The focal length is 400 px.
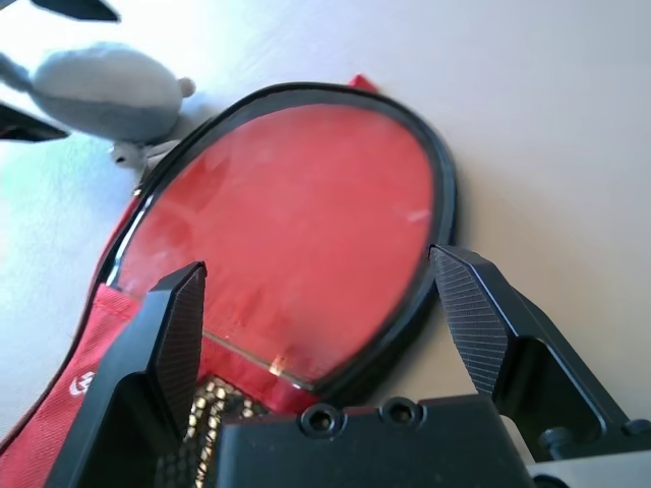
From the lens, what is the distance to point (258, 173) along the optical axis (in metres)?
0.229

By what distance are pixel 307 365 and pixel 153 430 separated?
0.292 ft

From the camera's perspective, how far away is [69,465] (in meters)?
0.062

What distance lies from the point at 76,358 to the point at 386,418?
188mm

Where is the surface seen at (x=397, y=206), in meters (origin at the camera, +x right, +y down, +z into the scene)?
(0.038, -0.018, 0.196)

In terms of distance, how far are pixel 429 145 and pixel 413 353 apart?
105mm

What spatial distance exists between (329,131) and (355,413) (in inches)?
7.51

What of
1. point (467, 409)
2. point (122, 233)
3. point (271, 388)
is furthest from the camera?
point (122, 233)

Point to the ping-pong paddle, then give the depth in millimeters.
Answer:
(284, 234), 205 millimeters

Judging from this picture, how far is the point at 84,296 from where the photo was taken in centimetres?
22.7

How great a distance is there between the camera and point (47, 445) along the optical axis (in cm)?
17.8

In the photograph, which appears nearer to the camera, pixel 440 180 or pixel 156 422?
pixel 156 422

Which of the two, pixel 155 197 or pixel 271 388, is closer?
pixel 271 388

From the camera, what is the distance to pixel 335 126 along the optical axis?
232 mm

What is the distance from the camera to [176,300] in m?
0.098

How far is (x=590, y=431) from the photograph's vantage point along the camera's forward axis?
0.067 metres

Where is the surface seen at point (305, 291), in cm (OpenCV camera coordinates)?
(-0.6, 2.2, 18.6)

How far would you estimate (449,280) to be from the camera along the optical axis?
0.118 m
